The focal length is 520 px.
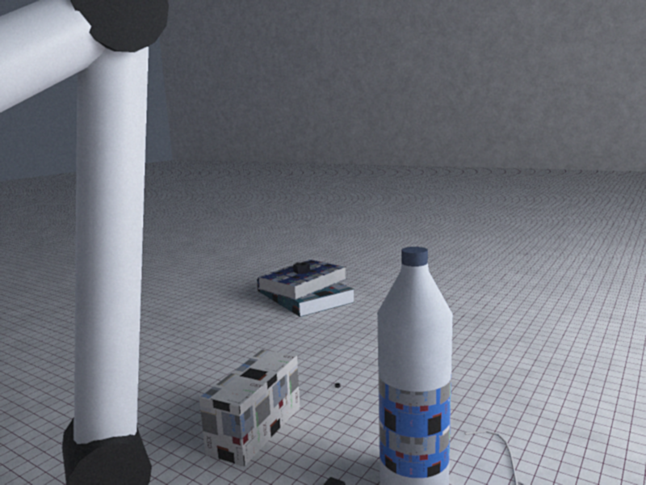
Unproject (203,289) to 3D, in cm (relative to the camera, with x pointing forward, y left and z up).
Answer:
(146.6, 33.6, -13.2)

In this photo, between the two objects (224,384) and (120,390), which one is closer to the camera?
(120,390)

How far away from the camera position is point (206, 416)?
730mm

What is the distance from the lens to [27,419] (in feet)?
2.812

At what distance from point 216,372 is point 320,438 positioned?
0.294 m

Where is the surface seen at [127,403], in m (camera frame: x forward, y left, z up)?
(0.526, 0.196, -0.162)

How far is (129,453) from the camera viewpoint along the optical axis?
0.519 meters

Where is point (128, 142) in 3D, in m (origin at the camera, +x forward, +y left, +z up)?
(0.477, 0.177, 0.091)

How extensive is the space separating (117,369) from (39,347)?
756mm

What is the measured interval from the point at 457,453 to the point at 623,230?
155.3cm

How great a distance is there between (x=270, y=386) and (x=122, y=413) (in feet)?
0.909

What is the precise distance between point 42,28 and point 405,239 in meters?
1.621

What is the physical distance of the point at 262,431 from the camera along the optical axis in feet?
2.488

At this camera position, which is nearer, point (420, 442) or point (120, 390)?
point (120, 390)

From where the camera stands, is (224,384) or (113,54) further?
(224,384)

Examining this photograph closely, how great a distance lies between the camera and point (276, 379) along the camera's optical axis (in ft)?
2.572

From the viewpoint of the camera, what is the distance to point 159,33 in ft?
1.503

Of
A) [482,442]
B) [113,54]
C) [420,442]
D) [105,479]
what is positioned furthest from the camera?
[482,442]

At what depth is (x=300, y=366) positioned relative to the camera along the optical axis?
99.9cm

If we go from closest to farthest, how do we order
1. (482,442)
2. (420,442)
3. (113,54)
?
(113,54), (420,442), (482,442)

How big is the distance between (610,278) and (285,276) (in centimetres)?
88.0

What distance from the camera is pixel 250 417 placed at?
72.6 cm

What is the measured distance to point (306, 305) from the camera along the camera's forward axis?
1248 millimetres
